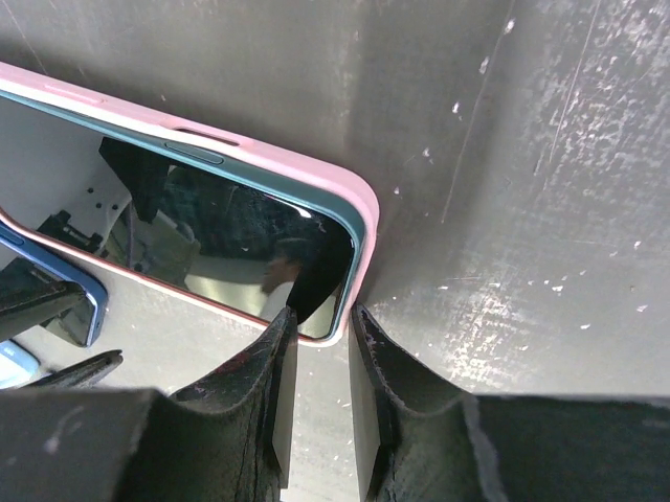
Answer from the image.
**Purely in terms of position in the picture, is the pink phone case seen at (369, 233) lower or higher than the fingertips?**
The pink phone case seen at (369, 233) is higher in the picture.

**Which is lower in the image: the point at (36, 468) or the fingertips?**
The point at (36, 468) is lower in the image.

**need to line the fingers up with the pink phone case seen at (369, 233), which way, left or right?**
My answer: right.

